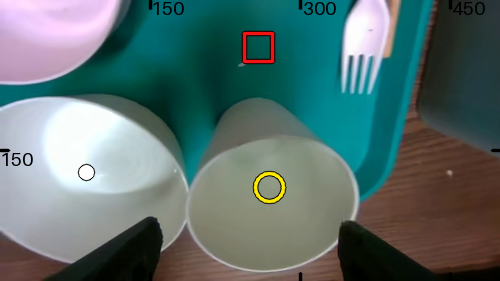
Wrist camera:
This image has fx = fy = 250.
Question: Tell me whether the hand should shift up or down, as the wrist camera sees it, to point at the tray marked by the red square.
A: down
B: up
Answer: B

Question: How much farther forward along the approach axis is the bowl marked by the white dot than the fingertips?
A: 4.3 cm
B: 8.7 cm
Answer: B

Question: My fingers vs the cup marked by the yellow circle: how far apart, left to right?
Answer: Right by 1.3 cm

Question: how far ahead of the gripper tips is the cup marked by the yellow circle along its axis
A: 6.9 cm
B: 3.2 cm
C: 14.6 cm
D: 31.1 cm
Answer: A

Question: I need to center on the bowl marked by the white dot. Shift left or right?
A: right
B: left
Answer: B

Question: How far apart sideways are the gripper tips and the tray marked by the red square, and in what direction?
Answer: Right by 0.5 cm

